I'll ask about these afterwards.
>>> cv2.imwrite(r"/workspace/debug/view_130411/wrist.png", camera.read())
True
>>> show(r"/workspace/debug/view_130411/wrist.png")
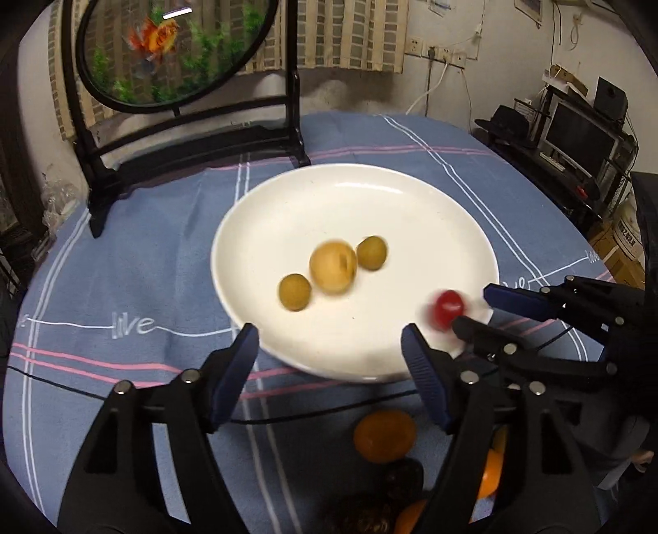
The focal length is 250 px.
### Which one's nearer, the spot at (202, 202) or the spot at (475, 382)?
The spot at (475, 382).

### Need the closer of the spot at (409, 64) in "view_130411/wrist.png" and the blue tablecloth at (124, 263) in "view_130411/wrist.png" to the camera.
The blue tablecloth at (124, 263) in "view_130411/wrist.png".

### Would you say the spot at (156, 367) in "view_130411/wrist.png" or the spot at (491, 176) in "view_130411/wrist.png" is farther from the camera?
The spot at (491, 176) in "view_130411/wrist.png".

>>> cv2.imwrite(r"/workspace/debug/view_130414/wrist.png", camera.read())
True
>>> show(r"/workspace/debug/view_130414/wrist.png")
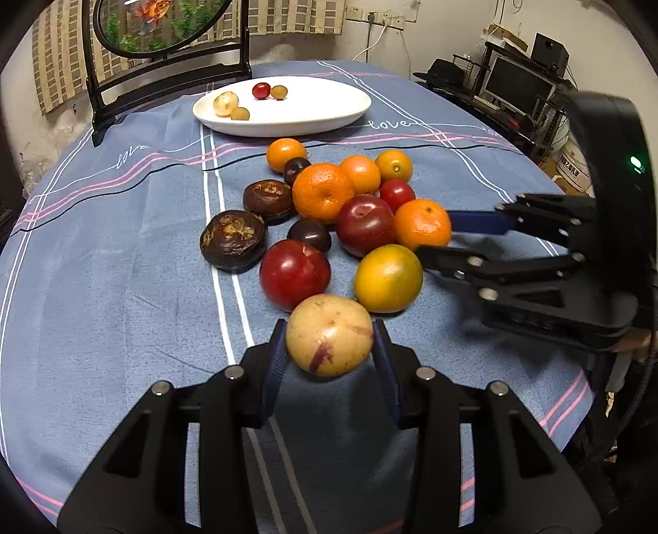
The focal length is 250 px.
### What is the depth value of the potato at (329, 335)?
~9.9 cm.

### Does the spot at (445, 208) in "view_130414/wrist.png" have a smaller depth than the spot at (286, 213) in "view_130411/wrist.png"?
Yes.

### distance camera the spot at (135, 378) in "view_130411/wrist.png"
~13.9 cm.

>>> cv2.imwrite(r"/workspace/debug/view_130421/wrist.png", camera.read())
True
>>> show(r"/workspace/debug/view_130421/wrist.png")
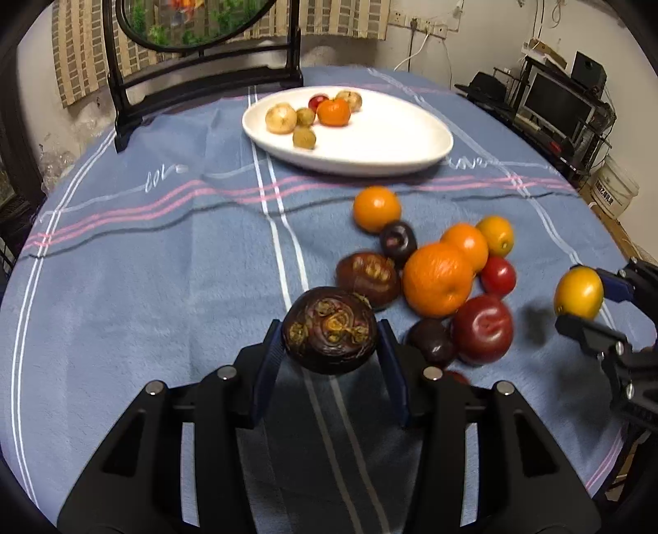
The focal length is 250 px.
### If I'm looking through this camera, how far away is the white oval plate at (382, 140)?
~28.2 cm.

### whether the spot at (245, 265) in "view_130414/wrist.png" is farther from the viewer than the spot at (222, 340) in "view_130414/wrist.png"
Yes.

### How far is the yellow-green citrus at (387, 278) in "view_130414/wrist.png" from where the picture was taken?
~12.8 cm.

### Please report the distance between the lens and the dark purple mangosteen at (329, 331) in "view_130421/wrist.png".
~10.6 cm.

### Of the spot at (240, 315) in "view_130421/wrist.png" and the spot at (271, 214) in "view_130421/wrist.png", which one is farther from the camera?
The spot at (271, 214) in "view_130421/wrist.png".

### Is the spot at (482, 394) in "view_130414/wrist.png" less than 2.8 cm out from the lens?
No.

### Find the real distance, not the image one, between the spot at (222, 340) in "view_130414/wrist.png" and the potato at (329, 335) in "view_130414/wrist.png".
~6.9 cm.

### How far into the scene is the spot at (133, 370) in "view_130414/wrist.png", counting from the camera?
~10.6 cm.

